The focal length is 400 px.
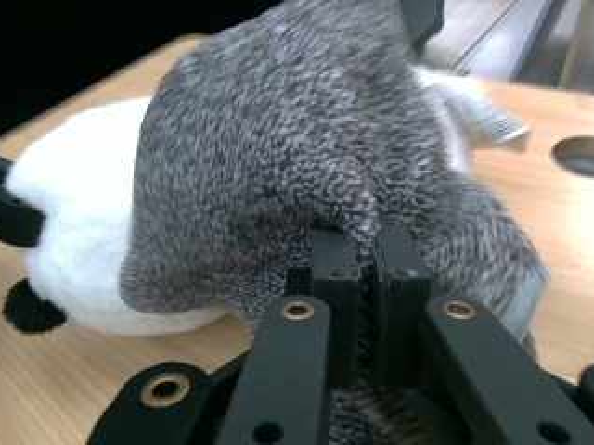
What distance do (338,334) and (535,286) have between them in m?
0.052

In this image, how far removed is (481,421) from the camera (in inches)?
1.97

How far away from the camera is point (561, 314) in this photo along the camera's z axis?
20.2 cm

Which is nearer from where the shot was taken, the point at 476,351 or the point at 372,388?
the point at 476,351

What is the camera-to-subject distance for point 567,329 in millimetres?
196

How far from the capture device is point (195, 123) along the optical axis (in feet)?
0.368

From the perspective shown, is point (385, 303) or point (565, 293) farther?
point (565, 293)

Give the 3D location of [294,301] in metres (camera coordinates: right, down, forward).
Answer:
(0.000, 0.014, 0.074)

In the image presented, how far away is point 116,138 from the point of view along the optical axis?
190 millimetres

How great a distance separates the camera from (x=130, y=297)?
166 millimetres

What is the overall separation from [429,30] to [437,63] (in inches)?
6.22

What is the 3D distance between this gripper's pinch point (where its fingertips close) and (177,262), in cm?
6.0

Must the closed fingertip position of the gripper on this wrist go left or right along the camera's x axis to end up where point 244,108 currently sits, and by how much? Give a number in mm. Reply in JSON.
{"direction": "left", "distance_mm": 28}

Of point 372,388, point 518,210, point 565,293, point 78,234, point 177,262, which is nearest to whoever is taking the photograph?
point 372,388

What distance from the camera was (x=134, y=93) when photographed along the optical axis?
1.645 ft

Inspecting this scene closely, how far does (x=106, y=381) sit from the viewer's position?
0.232m

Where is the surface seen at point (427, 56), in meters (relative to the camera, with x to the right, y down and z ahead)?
(0.592, -0.750, 1.782)

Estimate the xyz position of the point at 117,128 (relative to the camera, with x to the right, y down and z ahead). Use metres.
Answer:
(-0.083, -0.044, 0.193)

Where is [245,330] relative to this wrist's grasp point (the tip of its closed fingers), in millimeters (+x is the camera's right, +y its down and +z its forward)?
(-45, 57, 125)

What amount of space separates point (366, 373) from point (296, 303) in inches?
1.17

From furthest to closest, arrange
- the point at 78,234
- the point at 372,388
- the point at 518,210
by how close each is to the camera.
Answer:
the point at 518,210
the point at 78,234
the point at 372,388

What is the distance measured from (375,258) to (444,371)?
29 mm

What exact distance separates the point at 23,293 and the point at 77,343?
0.064 metres

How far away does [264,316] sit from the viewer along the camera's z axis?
0.070 meters

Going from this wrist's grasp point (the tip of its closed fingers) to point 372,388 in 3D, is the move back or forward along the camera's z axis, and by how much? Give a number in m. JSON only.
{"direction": "back", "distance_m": 0.022}

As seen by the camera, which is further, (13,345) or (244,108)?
(13,345)

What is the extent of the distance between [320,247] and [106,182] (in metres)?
0.133
